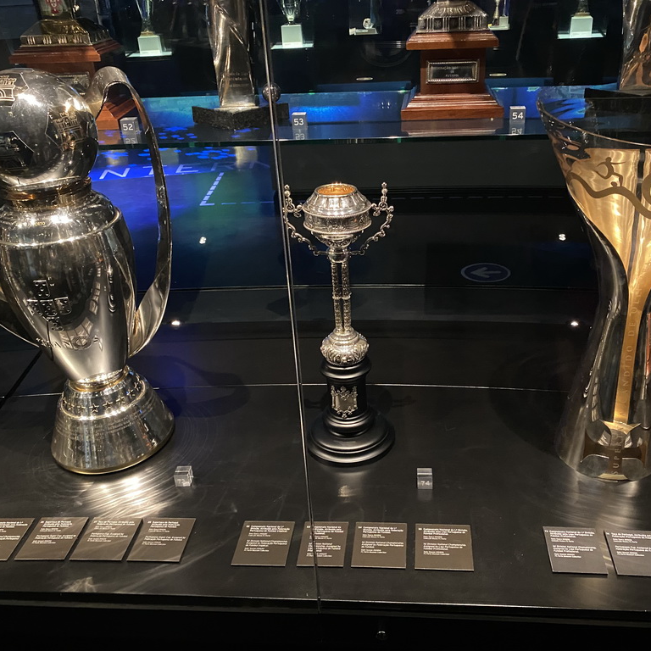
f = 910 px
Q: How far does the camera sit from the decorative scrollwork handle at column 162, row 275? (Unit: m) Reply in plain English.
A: Somewhere near 1.72 metres.
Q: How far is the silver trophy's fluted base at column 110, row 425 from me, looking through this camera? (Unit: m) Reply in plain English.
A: 1.70 metres or so.
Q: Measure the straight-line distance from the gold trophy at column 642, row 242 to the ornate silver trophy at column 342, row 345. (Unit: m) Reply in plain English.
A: About 0.55 metres, straight-line.
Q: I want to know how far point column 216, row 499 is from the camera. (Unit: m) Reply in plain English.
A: Roughly 1.65 metres from the viewpoint.
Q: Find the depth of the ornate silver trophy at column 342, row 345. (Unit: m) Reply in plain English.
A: It's 1.65 metres away.
